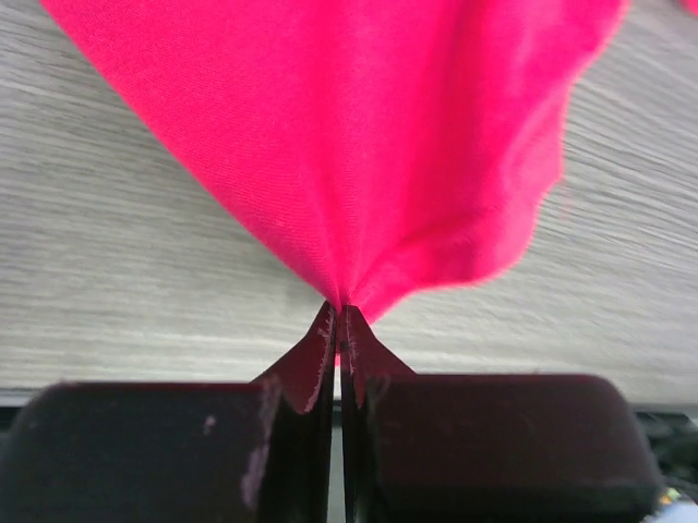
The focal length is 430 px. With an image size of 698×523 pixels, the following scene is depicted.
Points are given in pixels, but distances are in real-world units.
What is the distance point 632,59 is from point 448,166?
80mm

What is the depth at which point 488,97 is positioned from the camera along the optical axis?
5.49 inches

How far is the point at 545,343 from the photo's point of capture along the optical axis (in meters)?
0.231

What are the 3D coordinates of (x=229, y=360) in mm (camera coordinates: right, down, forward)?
(-48, 39, 172)

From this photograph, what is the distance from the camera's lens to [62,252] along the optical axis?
5.15 inches

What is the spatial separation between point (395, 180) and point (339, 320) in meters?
0.054

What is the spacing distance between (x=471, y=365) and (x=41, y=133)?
0.662 feet

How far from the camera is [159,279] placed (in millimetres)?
145

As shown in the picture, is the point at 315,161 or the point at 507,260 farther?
the point at 507,260

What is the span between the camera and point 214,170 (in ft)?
0.430

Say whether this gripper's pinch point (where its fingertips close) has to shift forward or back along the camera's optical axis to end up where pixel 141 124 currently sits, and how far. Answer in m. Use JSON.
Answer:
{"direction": "back", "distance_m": 0.029}

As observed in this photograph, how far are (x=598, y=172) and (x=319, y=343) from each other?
0.482ft

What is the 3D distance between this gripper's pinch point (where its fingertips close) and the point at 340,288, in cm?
1.2

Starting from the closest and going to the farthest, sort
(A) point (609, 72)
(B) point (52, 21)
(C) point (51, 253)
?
(B) point (52, 21), (C) point (51, 253), (A) point (609, 72)

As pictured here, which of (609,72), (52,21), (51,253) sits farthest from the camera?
(609,72)

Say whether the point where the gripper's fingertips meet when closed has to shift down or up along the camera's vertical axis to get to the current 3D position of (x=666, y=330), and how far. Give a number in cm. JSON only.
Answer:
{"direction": "down", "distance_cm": 2.3}

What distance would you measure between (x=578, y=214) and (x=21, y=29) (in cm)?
20.3

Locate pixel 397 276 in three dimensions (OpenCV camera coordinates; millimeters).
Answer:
(19, 5, 170)

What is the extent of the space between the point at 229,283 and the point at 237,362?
0.125 ft

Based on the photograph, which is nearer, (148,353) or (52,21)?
(52,21)

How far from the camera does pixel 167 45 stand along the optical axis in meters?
0.111

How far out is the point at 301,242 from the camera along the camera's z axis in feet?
0.482

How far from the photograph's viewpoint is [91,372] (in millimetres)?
155

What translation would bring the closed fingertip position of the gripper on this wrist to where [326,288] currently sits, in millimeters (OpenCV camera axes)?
(-5, -9, 6)

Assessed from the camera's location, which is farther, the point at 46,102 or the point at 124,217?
the point at 124,217

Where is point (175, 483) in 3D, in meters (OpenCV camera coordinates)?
(-0.012, 0.015, 0.029)

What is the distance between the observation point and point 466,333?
0.682ft
